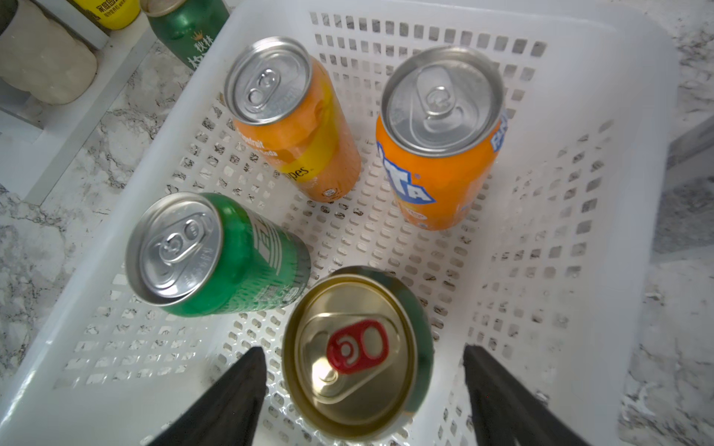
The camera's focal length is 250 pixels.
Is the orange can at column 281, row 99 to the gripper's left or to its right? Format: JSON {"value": "left"}
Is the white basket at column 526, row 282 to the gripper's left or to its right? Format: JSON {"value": "right"}
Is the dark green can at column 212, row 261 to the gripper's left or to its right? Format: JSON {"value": "left"}
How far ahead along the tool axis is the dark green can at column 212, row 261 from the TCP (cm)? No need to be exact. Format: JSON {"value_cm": 4}
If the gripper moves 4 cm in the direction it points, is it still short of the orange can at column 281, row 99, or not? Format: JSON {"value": true}
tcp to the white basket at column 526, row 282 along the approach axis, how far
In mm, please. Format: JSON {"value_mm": 54}
